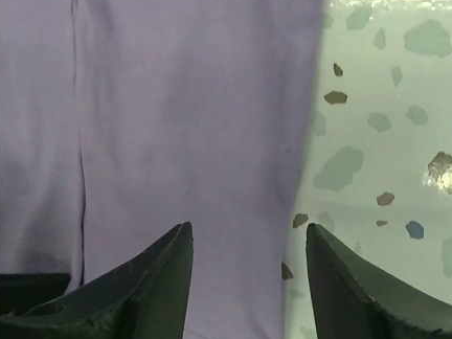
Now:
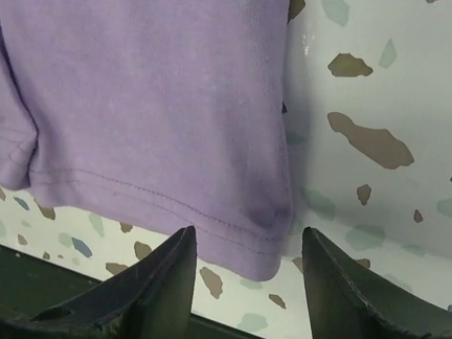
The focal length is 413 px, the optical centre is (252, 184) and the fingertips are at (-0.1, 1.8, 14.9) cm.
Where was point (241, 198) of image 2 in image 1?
[245, 334]
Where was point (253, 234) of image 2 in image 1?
out of view
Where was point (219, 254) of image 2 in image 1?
out of view
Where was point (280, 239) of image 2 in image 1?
out of view
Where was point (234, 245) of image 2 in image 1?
out of view
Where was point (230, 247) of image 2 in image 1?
out of view
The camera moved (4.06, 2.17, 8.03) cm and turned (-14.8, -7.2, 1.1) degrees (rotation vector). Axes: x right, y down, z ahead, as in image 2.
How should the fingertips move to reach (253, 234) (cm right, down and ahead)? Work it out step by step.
Match in image 1: out of view, so can't triangulate
Depth by eye ≈ 16.6 cm
Right of the camera = (x - centre x) · depth / focal length = (253 - 252) · 16.6 / 413 = 0.0 cm
Down from the camera = (y - centre y) · depth / focal length = (234 - 184) · 16.6 / 413 = 2.0 cm
Offset = (right, down, depth) - fingertips = (0.0, 2.0, 16.6) - (-0.1, 1.8, 14.9) = (0.1, 0.2, 1.7) cm
Between the fingers? maybe
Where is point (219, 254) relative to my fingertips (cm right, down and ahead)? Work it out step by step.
Match in image 1: out of view, so can't triangulate
Depth by eye ≈ 17.8 cm
Right of the camera = (x - centre x) · depth / focal length = (219 - 252) · 17.8 / 413 = -1.4 cm
Down from the camera = (y - centre y) · depth / focal length = (254 - 184) · 17.8 / 413 = 3.0 cm
Offset = (right, down, depth) - fingertips = (-1.4, 3.0, 17.8) - (-0.1, 1.8, 14.9) = (-1.3, 1.2, 2.9) cm
Between the fingers? no
